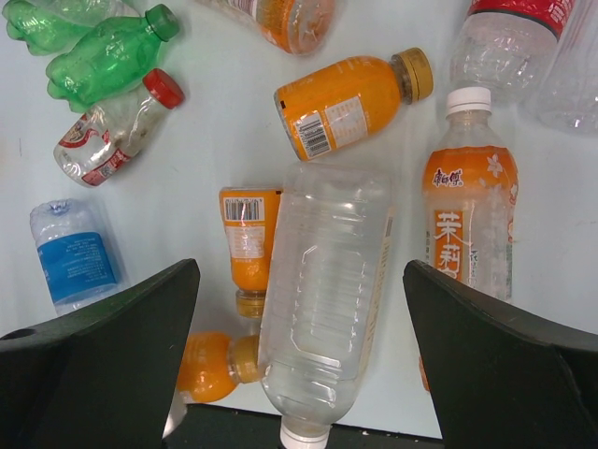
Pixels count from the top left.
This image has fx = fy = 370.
A grasp on the red cap at 164,89 requires a jaw opening of about 2.7 centimeters.
The orange bottle at 346,102 lies at a distance from the red cap at 164,89 of about 20.5 centimeters.
In reality, the orange bottle at 346,102 is 5.9 centimeters wide.
The real-world length of the orange bottle at 346,102 comes to approximately 11.7 centimeters.
